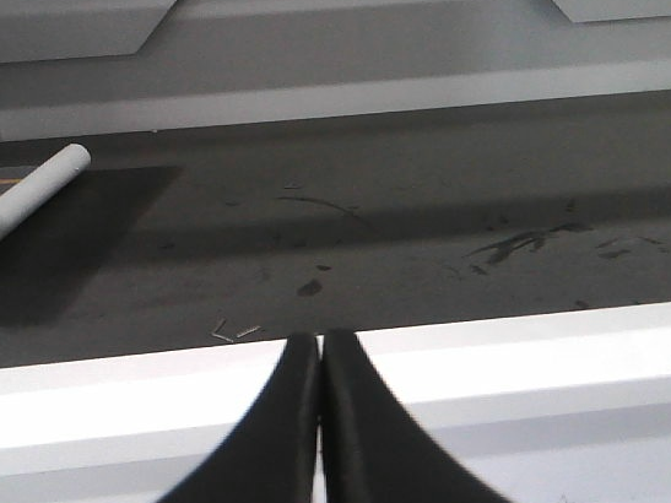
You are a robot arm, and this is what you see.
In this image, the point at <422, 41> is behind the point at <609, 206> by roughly 15.9 in.
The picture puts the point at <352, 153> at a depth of 32.1 in.
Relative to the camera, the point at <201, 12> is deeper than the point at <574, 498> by 21.9 in.
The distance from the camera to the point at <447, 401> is 13.0 in.
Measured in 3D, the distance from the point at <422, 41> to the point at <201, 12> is 14.3 in.
